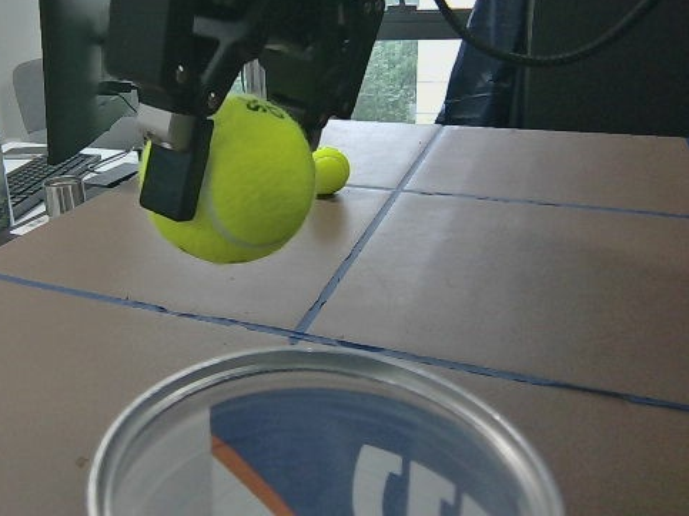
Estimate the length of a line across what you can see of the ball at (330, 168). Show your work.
Physical size ≈ 6.4 cm
Edge pixels: (330, 147), (330, 194)
Size in the image = 194 - 147 = 47 px
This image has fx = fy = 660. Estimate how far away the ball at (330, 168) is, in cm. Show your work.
Depth = focal length · physical size / size in the image = 660 · 6.4 / 47 = 89.9 cm
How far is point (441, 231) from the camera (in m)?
0.774
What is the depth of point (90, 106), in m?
1.107
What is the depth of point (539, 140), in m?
1.130
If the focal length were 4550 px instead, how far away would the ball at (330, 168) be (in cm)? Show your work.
Depth = focal length · physical size / size in the image = 4550 · 6.4 / 47 = 619.6 cm
